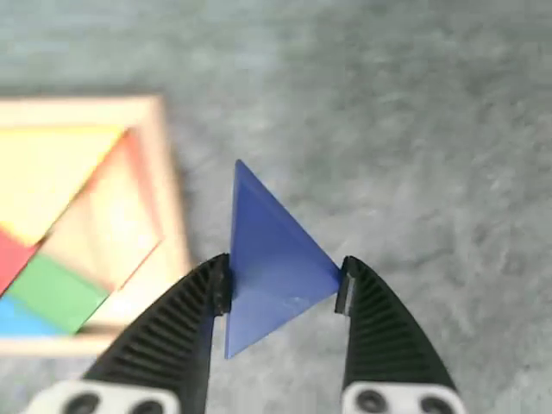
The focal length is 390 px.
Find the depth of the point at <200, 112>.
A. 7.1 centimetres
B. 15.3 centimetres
B
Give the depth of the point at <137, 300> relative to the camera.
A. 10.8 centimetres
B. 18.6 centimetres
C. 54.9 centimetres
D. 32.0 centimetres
B
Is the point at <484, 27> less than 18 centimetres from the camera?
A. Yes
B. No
A
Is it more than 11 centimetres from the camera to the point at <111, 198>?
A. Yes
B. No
A
